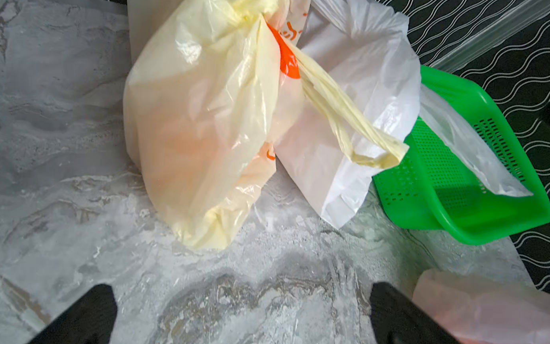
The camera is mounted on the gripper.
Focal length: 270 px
- pixel column 361, row 341 observed depth (centimetres): 34
- pixel column 527, row 235 or the dim orange glow located at column 183, row 143 in front: dim orange glow located at column 183, row 143
- 3D distance between pixel column 361, row 341 and pixel column 488, row 24 (centimetres): 72
